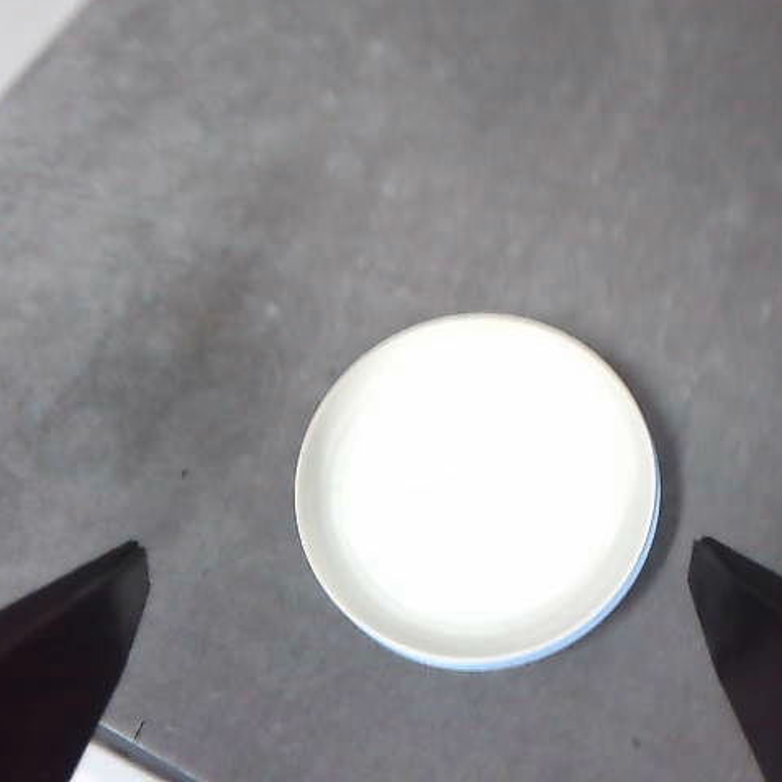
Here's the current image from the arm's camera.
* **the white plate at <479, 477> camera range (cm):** 43.9
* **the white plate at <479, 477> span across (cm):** 20.3
